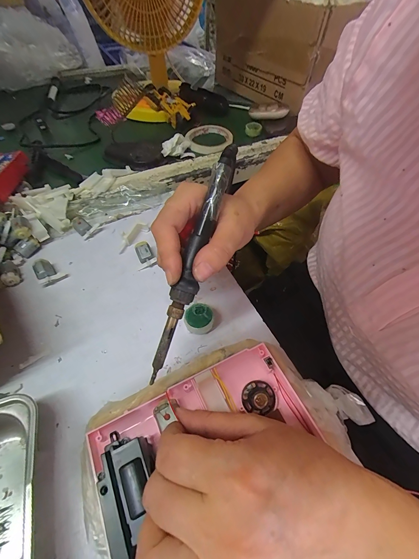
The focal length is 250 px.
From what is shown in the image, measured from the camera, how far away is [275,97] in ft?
1.91

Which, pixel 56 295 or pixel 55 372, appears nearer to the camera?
pixel 55 372

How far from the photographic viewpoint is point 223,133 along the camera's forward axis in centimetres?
53.4

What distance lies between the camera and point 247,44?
593 millimetres

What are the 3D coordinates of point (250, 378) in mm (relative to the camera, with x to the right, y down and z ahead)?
(36, 89, 228)

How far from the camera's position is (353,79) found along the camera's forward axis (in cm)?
18.7

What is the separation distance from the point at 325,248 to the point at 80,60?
93.3cm

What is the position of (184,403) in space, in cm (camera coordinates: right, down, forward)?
(-2.2, 10.8, 22.0)

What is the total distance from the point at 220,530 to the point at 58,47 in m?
1.03

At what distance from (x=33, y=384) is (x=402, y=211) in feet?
1.18

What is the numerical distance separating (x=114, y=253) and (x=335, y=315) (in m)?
0.28

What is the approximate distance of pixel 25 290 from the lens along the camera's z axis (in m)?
0.32

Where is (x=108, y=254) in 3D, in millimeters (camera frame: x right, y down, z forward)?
(-139, -34, 347)

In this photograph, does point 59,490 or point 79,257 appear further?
point 79,257

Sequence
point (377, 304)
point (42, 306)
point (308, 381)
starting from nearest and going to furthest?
point (377, 304)
point (308, 381)
point (42, 306)

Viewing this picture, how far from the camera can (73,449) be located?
218 mm

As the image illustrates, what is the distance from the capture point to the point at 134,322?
0.950 feet

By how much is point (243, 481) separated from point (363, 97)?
254 mm

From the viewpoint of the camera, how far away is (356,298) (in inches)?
8.40

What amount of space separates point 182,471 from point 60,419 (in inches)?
6.45

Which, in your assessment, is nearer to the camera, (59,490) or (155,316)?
(59,490)

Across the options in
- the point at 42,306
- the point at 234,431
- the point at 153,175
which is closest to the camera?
the point at 234,431

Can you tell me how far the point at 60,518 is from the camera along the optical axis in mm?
195
